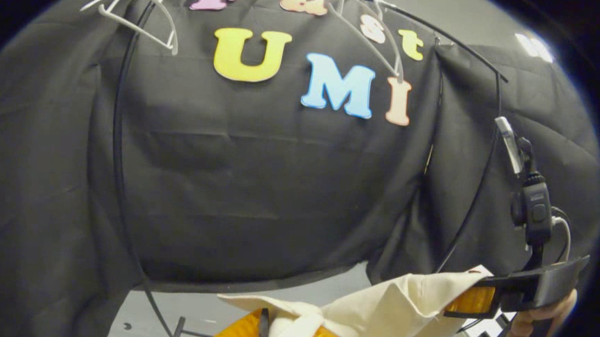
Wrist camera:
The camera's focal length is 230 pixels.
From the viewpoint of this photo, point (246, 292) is 1067 millimeters away.
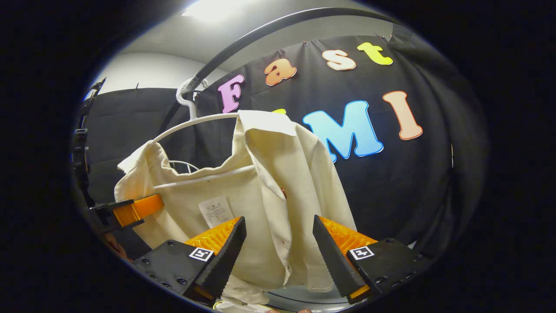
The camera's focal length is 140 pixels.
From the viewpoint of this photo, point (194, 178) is 175 millimeters away.
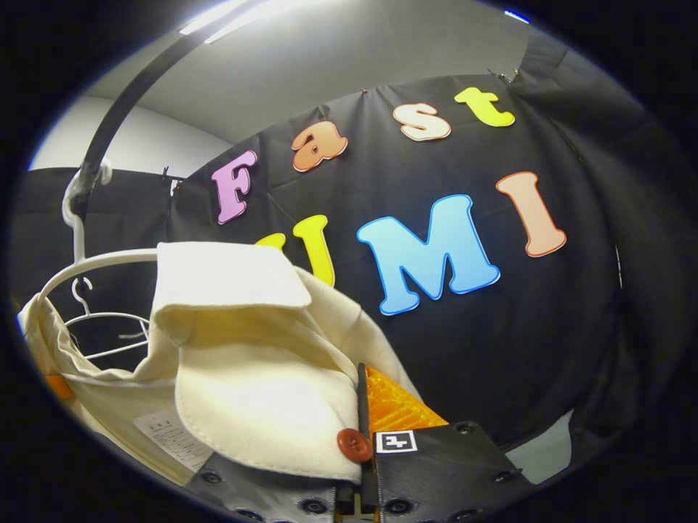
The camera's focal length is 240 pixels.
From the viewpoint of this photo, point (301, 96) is 1609 millimeters away.
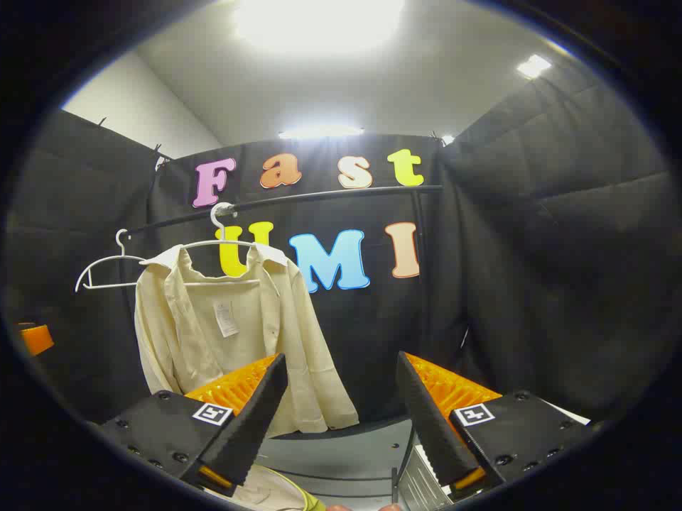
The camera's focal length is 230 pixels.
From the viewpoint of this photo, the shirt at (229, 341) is 432 millimeters away.
